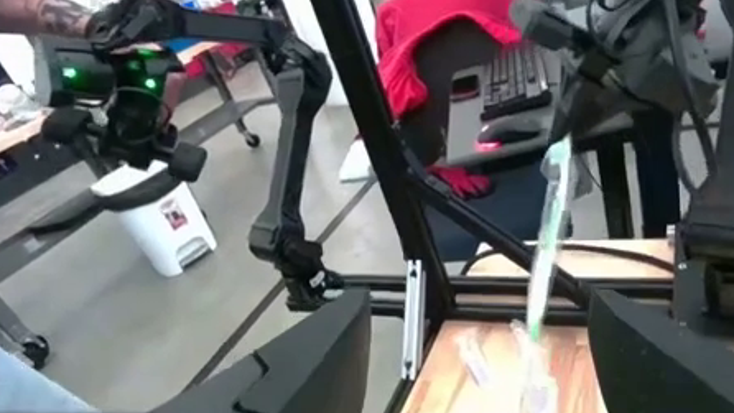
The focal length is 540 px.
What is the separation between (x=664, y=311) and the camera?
1.919ft

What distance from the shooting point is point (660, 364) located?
7.2 centimetres

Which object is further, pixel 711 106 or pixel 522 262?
pixel 522 262

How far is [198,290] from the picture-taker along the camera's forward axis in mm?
2792

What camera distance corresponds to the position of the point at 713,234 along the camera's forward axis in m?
0.490

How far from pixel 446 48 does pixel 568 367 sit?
1209mm

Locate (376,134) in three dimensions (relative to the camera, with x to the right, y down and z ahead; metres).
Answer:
(0.013, -0.083, 0.620)

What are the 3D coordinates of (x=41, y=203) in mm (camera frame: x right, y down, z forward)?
(-1946, -17, 3459)

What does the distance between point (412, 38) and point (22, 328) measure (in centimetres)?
232.9

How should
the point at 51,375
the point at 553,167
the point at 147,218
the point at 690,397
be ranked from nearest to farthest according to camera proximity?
the point at 690,397
the point at 553,167
the point at 51,375
the point at 147,218

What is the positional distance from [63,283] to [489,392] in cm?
340.6

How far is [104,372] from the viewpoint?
2444mm

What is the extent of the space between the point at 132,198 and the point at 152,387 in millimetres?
978

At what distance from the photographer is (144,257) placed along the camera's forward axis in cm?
335.3

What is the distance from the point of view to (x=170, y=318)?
8.686ft

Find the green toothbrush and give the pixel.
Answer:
(550,242)

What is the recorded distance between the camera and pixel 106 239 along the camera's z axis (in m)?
3.795

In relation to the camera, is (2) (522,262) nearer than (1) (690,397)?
No
